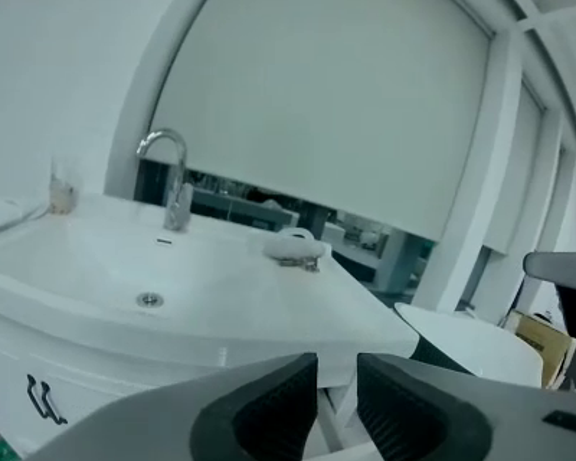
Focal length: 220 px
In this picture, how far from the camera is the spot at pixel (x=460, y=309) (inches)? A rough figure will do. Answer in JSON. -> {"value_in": 54}
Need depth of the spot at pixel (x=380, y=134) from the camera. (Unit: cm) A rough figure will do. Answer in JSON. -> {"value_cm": 86}
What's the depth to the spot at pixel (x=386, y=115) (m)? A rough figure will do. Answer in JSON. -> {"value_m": 0.84}
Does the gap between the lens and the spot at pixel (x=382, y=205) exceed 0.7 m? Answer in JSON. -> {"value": true}
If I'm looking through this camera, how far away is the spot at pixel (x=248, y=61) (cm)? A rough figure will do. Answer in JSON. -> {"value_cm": 71}
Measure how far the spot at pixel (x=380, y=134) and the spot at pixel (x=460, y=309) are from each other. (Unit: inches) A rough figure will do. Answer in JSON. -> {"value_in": 63}
